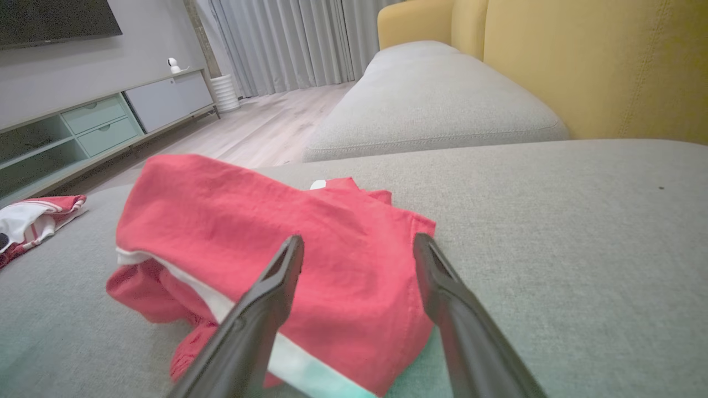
**Question:** Give the depth of the surface at 83,71 relative to the camera. (Unit: cm)
**Answer:** 189.5

**Question:** Depth ordering question: the surface at 319,158 in front of the surface at 206,105 relative to the camera? Reply YES or NO.
**Answer:** YES

**Question:** From where this photo was taken, how far away is the surface at 464,63? (Unit: cm)
**Answer:** 99.0

**Question:** What distance is the surface at 170,65 from the camera at? (Unit: cm)
**Answer:** 245.0

**Question:** What's the spatial distance between the surface at 319,158 and the surface at 464,63? (Unit: cm)
**Answer:** 76.6

**Question:** When you look at this picture and think about how far things are from the camera, which would you say is nearer, the surface at 93,225 or the surface at 641,136?
**Answer:** surface at 93,225

